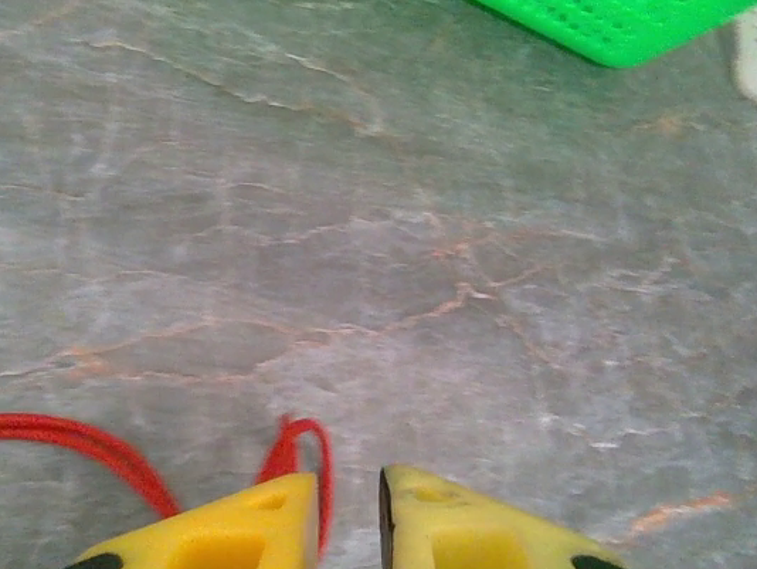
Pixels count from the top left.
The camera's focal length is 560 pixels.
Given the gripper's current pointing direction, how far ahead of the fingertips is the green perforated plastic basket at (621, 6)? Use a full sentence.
Only counting the approach direction, the green perforated plastic basket at (621, 6) is forward of the fingertip plane by 16.4 cm.
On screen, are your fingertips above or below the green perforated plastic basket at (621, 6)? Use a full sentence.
In the picture, the fingertips are below the green perforated plastic basket at (621, 6).
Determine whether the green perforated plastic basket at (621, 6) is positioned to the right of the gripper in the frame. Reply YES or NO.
YES
